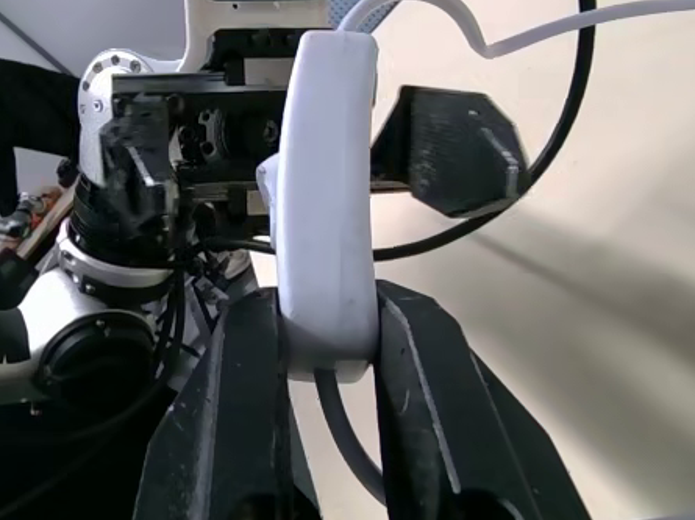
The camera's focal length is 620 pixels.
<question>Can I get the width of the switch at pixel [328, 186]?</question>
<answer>Roughly 14 mm</answer>
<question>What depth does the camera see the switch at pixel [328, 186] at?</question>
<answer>Roughly 92 mm</answer>
